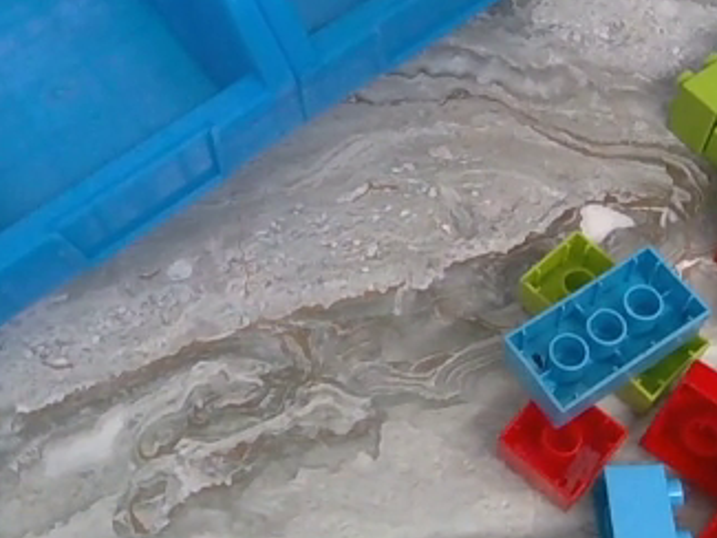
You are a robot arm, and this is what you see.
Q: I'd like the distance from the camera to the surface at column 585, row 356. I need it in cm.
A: Roughly 29.2 cm.
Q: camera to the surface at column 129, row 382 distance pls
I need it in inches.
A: Somewhere near 13.8 in.
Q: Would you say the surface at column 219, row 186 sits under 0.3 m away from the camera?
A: No
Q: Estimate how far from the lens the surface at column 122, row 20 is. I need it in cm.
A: I'd say 43.9 cm.
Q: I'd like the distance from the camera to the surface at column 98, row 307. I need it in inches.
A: Around 14.5 in.
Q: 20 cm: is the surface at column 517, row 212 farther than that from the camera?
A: Yes
